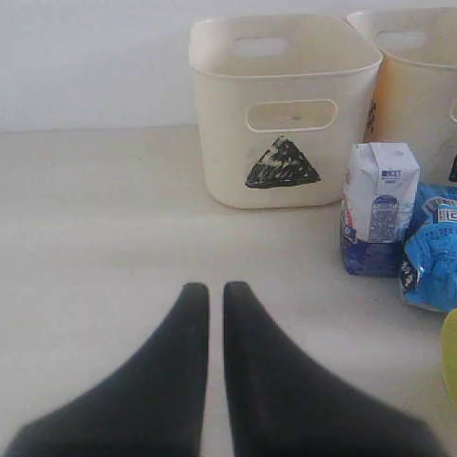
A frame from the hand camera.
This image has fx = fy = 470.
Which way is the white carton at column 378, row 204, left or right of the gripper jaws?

The answer is right.

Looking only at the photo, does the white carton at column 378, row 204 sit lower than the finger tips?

No.

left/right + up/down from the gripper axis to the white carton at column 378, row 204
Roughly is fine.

The gripper should go 12 cm right and 5 cm down.

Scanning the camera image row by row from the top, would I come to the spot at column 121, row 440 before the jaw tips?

No.

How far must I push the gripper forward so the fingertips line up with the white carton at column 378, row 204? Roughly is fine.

Estimated 22 cm.

